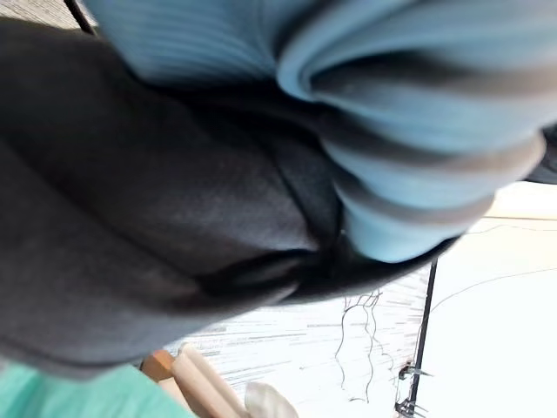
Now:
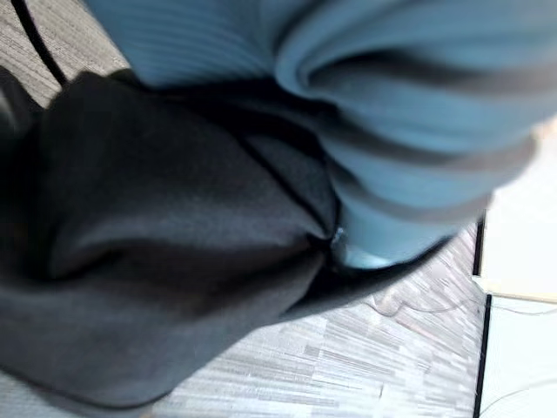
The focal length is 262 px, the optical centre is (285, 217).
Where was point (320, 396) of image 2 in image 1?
hidden
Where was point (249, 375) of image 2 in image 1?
hidden
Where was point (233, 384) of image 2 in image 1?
hidden
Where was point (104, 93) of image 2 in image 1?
moved
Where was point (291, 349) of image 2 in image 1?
hidden
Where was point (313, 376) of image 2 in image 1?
hidden
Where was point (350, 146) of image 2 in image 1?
on the gripper
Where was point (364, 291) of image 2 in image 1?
on the gripper
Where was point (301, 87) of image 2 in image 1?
on the gripper
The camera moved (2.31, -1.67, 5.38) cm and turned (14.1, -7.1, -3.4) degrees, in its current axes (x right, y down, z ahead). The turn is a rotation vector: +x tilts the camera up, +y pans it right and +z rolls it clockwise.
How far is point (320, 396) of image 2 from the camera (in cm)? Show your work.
Match in image 1: hidden, so can't triangulate
Depth by eye ≈ 85.8 cm
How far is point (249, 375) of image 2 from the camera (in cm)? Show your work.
Match in image 1: hidden, so can't triangulate
Depth by eye ≈ 71.0 cm
